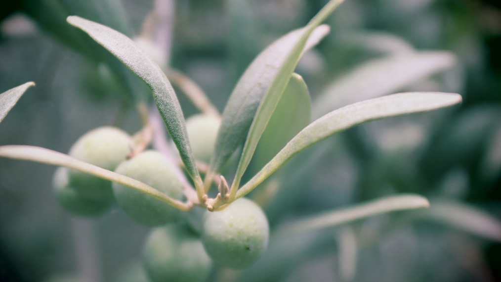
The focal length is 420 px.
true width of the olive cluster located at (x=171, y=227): 50 millimeters
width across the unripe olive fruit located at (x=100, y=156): 12 millimeters
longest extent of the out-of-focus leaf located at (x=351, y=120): 43 millimeters
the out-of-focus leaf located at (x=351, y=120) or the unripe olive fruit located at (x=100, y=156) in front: The out-of-focus leaf
